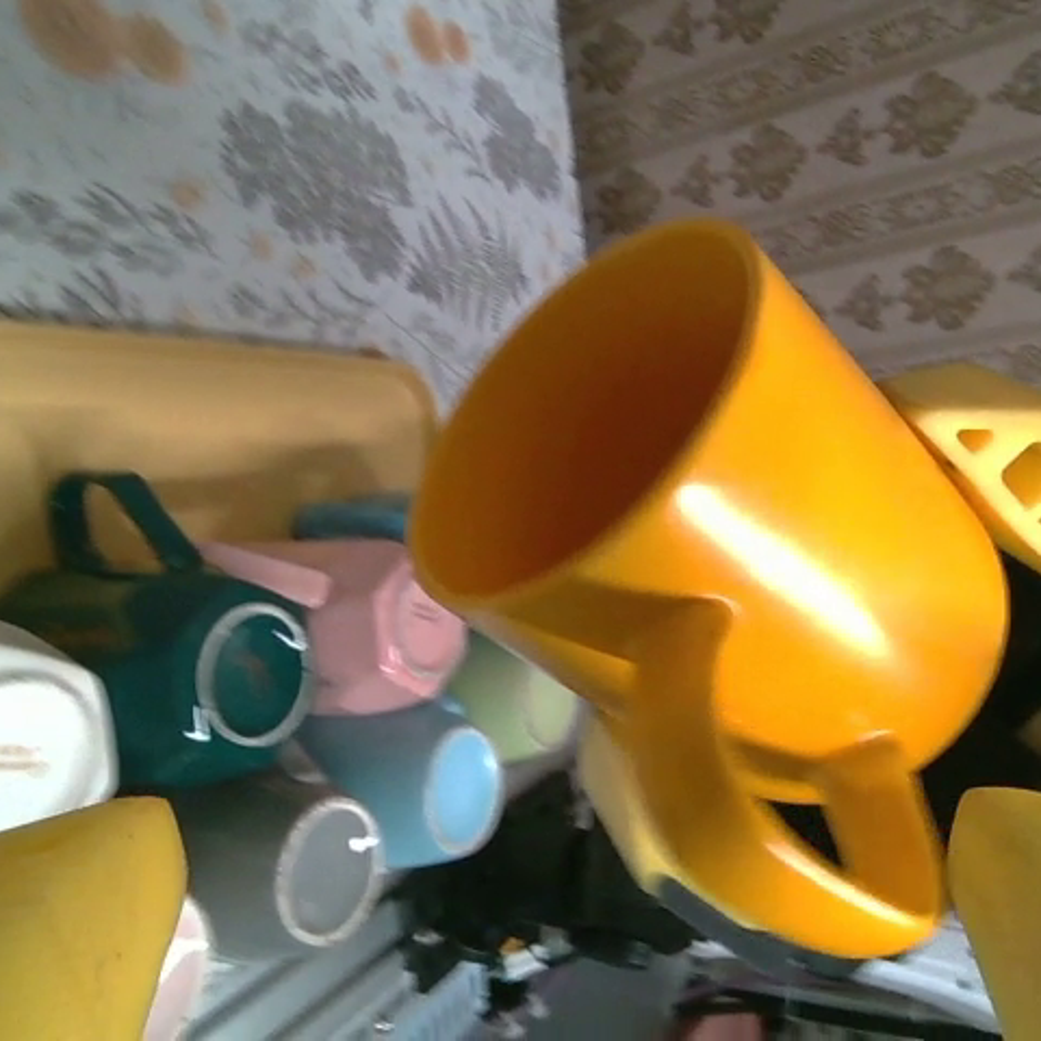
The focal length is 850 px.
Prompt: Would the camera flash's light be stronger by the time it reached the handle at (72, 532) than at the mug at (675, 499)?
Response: no

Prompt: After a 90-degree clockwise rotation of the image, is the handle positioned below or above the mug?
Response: above

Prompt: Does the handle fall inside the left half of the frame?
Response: yes

